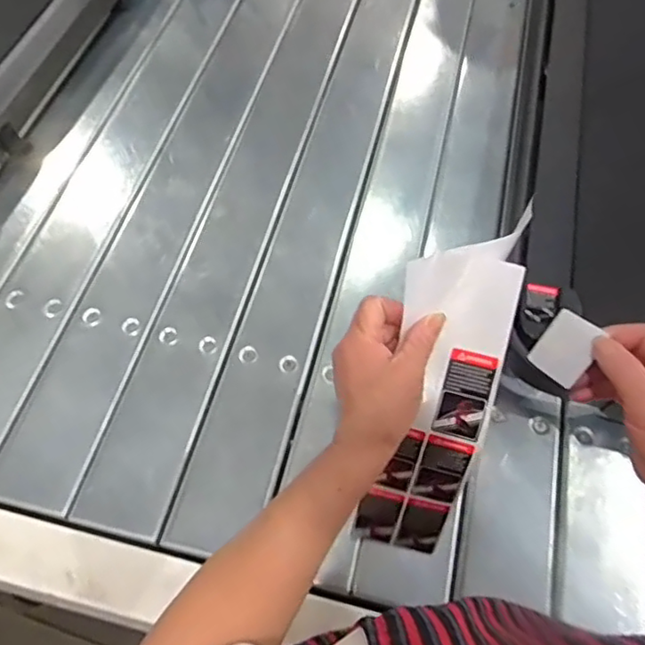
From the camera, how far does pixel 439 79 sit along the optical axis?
1065 mm

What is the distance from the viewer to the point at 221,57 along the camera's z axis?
1.03 metres

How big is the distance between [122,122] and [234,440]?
0.59 m

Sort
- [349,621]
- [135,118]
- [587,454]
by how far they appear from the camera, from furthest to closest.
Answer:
[135,118] → [587,454] → [349,621]

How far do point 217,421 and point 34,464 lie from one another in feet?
0.67

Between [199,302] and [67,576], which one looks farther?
[199,302]

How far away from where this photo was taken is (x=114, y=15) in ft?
3.56

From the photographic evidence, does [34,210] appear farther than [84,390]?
Yes

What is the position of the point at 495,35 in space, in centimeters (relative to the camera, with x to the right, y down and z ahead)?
(31.3, -51.8, 110.9)

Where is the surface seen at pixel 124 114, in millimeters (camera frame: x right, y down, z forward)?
(-319, -335, 998)

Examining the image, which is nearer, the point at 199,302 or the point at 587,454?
the point at 587,454

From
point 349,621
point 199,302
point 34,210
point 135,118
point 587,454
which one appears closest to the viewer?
point 349,621

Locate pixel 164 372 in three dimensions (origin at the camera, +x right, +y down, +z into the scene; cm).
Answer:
(-18.8, 5.9, 74.2)

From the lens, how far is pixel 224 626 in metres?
0.36

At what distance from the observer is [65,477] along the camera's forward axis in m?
0.68

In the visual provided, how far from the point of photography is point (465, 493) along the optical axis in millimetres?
675

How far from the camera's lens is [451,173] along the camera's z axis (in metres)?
0.92

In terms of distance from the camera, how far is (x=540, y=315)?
71.9 cm

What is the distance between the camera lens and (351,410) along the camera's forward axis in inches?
15.82

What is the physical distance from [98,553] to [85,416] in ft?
0.51

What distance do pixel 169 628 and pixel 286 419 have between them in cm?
36.7

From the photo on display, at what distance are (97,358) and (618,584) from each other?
0.62 meters

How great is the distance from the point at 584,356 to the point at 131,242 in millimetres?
615
